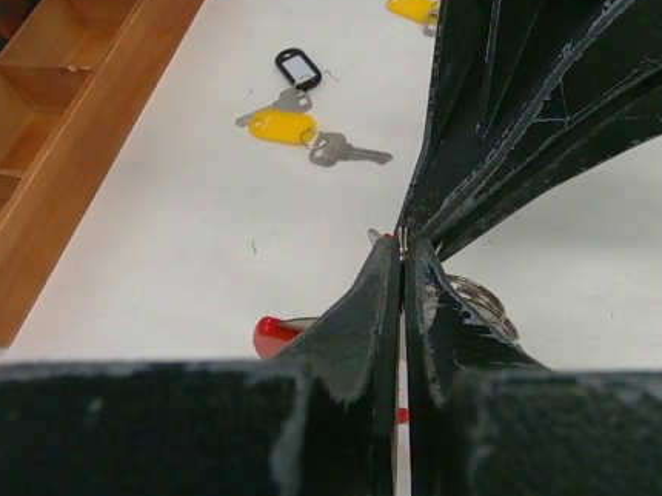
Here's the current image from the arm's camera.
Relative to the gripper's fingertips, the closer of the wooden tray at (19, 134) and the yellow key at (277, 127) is the yellow key.
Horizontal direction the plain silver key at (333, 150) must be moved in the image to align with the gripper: right.
